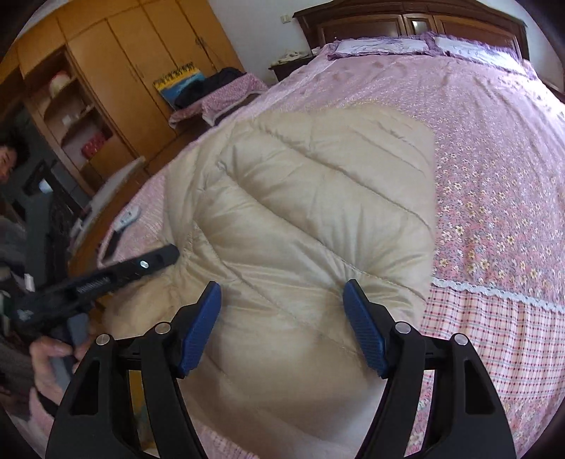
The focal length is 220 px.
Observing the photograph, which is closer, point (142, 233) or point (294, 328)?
point (294, 328)

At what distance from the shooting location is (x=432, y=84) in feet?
1.379

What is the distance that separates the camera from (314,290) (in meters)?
0.123

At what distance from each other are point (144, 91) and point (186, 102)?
47.7cm

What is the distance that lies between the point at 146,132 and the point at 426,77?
192.9 cm

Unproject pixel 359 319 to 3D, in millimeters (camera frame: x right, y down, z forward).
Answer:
(37, 40, 89)

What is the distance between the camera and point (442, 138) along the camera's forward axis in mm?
243

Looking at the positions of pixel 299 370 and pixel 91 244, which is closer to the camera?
pixel 299 370

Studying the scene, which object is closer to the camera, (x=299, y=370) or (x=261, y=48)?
(x=299, y=370)

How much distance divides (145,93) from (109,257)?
1.690 metres

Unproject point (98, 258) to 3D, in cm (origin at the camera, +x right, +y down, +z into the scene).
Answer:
(-51.5, 7.5, 46.2)

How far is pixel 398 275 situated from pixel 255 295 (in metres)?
0.084

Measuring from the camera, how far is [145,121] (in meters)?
1.418

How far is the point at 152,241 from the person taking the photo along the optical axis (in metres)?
0.378

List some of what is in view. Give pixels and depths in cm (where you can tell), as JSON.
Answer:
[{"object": "pink bedspread", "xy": [494, 148]}, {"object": "small white remote", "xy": [129, 215], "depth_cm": 52.6}, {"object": "wooden wardrobe", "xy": [117, 71]}, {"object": "wooden headboard", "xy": [405, 21]}, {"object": "beige quilted padded coat", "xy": [311, 211]}]

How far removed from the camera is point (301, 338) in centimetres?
10.7

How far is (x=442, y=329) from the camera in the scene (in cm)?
11.5

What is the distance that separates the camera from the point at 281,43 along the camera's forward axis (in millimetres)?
1577
